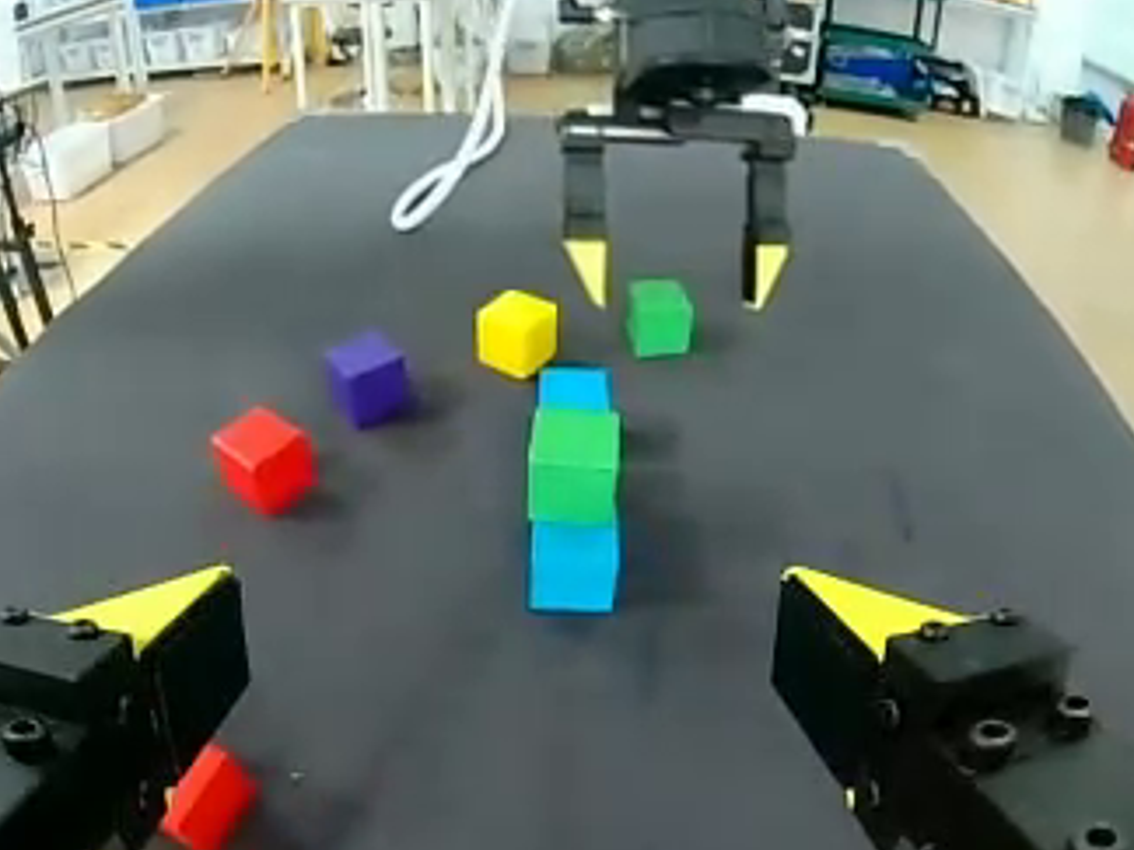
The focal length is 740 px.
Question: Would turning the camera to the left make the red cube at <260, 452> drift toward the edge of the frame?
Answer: no

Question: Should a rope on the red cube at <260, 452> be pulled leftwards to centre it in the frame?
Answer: no

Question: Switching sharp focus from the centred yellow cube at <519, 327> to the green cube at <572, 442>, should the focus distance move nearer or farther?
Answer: nearer

